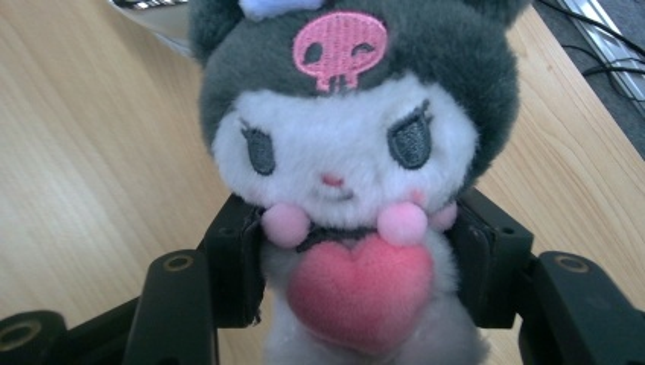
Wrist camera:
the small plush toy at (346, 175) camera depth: 7 cm
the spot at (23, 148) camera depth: 25 cm
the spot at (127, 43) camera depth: 26 cm
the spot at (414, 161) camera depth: 7 cm
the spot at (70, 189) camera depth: 25 cm
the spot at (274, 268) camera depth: 8 cm
